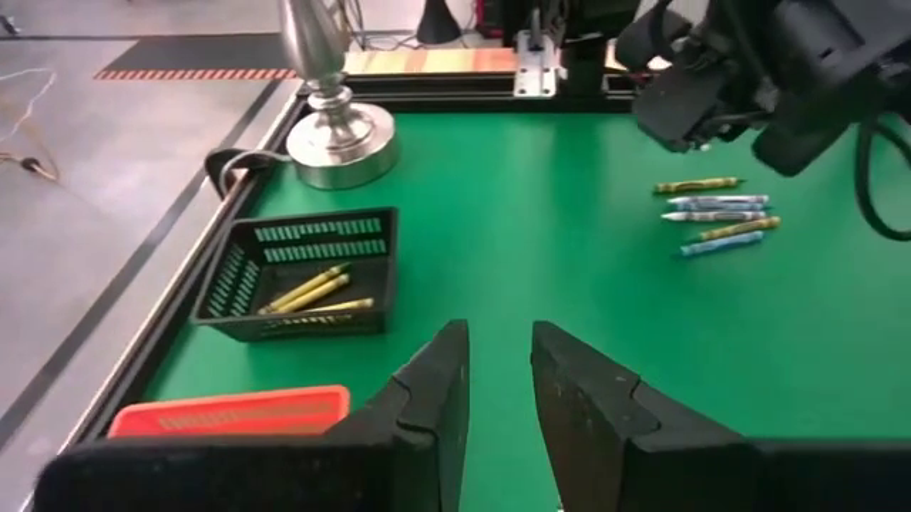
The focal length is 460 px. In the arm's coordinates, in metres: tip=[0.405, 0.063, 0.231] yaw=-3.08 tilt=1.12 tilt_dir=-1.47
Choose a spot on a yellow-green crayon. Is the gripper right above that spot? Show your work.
Yellow-green crayon: pixel (709, 184)
Spot straight below the gripper: below the picture
Offset right in the picture ≈ 0.226 m
Offset up in the picture ≈ 0.318 m
Picture right, in the arm's axes = (cos(yaw), sin(yaw)) = (cos(-3.08), sin(-3.08)) = (-0.998, -0.062)
Picture up, in the arm's axes = (-sin(yaw), cos(yaw)) = (0.062, -0.998)
Move = offset right × picture right + offset up × picture up = 0.226 × (-0.998, -0.062) + 0.318 × (0.062, -0.998) = (-0.206, -0.331) m
New position = tip + move = (0.405, 0.063) + (-0.206, -0.331) = (0.199, -0.268) m
Distance to move = √((-0.206)² + (-0.331)²) = 0.390 m
Lined up (within 0.02 m)? 0.390 ≥ 0.02, so no
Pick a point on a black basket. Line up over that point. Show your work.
Black basket: pixel (276, 251)
Spot straight below the gripper: below the picture
Offset right in the picture ≈ -0.202 m
Offset up in the picture ≈ 0.245 m
Picture right, in the arm's axes = (cos(yaw), sin(yaw)) = (cos(-3.08), sin(-3.08)) = (-0.998, -0.062)
Picture up, in the arm's axes = (-sin(yaw), cos(yaw)) = (0.062, -0.998)
Move = offset right × picture right + offset up × picture up = -0.202 × (-0.998, -0.062) + 0.245 × (0.062, -0.998) = (0.217, -0.232) m
New position = tip + move = (0.405, 0.063) + (0.217, -0.232) = (0.622, -0.169) m
Distance to move = √(0.217² + (-0.232)²) = 0.318 m
Lined up already (within 0.02 m)? 0.318 ≥ 0.02, so no
